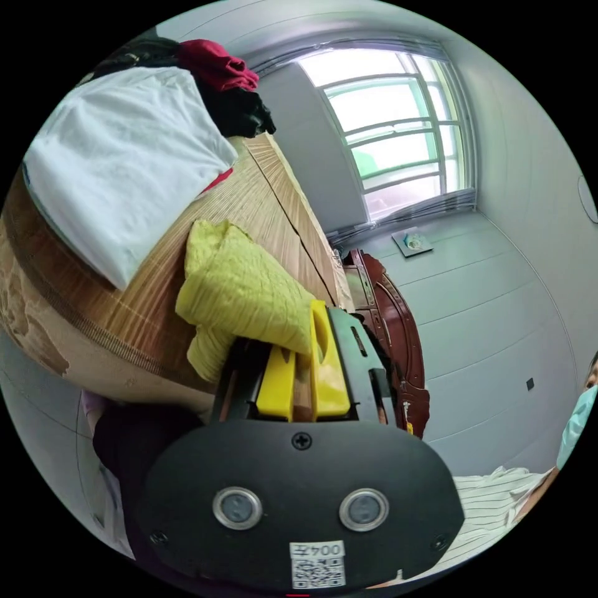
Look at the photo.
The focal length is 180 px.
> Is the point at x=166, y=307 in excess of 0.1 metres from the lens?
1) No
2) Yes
2)
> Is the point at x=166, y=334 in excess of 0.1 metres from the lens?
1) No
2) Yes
2)
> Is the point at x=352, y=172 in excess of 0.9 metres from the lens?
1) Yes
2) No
1)
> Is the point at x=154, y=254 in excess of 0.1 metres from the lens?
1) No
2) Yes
2)
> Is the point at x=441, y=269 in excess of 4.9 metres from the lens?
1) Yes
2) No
2)
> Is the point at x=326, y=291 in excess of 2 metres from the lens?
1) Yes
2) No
2)
